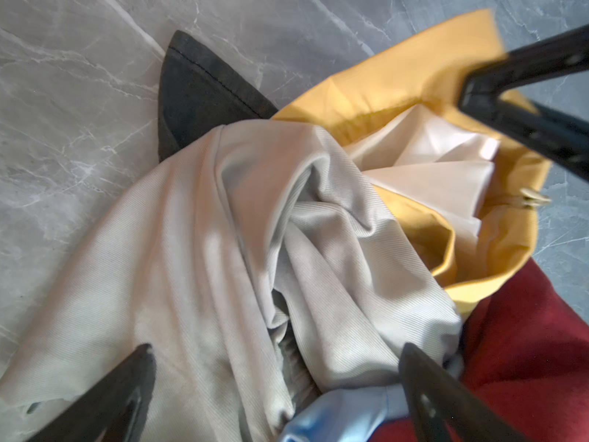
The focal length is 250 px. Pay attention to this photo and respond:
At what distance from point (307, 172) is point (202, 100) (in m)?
0.106

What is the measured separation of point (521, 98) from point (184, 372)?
0.692ft

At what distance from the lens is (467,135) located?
0.126m

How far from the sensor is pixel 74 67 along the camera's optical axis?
0.503ft

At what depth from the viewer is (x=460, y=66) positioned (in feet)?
0.361

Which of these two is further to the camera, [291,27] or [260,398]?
[291,27]

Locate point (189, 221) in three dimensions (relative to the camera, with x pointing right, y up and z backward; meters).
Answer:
(-0.063, 0.000, -0.143)

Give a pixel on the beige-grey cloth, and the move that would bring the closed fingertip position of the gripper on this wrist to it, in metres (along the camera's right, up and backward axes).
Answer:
(201, 249), offset (-0.044, 0.035, -0.039)

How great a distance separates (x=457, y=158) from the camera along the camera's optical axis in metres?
0.127

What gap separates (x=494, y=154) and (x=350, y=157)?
0.232 ft

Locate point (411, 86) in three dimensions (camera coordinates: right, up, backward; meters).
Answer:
(0.056, 0.061, -0.122)

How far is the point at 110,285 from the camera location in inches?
6.13

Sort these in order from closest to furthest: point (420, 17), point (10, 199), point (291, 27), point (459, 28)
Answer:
point (459, 28) < point (10, 199) < point (291, 27) < point (420, 17)

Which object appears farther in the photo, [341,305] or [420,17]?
[420,17]

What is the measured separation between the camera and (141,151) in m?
0.173

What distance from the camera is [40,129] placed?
0.151 metres

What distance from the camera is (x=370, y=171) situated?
5.38 inches

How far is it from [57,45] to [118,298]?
15.9 centimetres
